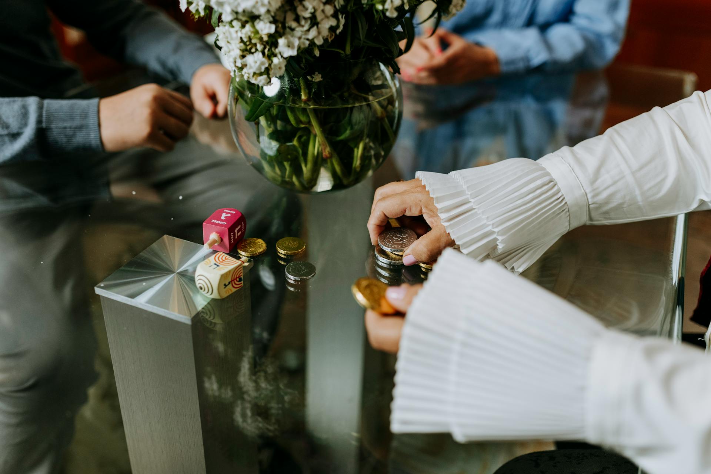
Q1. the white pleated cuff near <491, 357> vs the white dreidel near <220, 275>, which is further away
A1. white dreidel

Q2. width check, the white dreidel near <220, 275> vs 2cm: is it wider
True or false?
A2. true

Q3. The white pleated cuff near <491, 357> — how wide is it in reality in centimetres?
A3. 13.1

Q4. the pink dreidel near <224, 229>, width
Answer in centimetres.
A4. 3.6

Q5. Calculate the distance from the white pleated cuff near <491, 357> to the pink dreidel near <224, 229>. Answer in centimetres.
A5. 30.8

